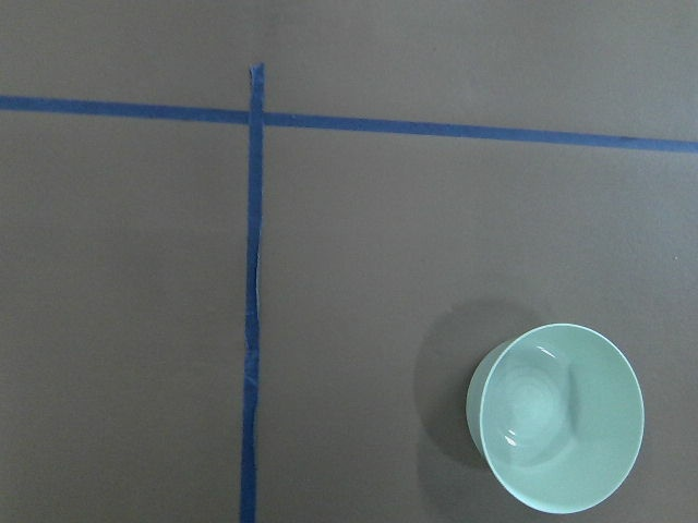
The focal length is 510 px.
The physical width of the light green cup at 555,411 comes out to 4.4 inches.
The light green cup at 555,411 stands 1.6 inches high.
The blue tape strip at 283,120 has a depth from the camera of 13.9 inches.
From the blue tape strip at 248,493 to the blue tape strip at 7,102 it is 11.4 inches.
